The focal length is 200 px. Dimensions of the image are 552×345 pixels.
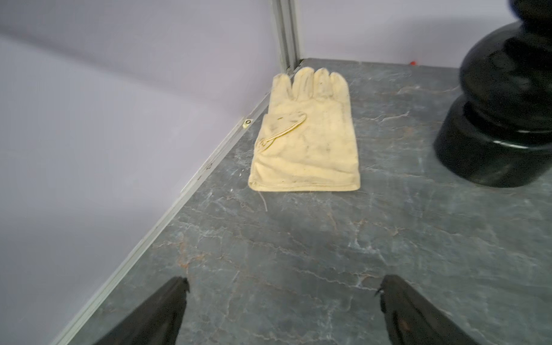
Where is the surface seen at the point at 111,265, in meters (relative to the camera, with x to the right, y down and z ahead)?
(-0.202, 0.107, 0.248)

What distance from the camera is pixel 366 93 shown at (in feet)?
1.035

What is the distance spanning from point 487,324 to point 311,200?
0.156 m

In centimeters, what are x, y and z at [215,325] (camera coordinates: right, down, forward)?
(-5.3, 12.5, 17.6)

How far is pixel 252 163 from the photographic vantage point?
0.932 ft

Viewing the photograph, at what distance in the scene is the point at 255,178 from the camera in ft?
0.837

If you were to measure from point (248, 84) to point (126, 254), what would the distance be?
1.009 feet

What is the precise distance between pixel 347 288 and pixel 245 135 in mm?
244

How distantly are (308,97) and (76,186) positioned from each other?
313 millimetres

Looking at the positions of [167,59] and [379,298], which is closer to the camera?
[379,298]

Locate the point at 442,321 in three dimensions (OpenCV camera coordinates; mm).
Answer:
(55, 46, 66)

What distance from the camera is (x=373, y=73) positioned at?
1.124 ft

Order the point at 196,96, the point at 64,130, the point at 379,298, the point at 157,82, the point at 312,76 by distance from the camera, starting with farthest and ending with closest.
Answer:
the point at 312,76 → the point at 196,96 → the point at 157,82 → the point at 64,130 → the point at 379,298

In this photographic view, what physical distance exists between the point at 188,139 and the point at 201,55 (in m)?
0.114

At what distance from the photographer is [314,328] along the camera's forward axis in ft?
0.525

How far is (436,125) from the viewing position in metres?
0.249

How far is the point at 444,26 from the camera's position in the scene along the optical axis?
0.297m

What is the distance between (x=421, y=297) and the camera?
76mm

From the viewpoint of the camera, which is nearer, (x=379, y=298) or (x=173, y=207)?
(x=379, y=298)

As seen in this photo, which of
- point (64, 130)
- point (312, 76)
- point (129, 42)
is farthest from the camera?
point (312, 76)

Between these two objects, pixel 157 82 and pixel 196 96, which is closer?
pixel 157 82

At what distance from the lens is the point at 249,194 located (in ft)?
0.828

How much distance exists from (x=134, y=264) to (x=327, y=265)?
0.721ft
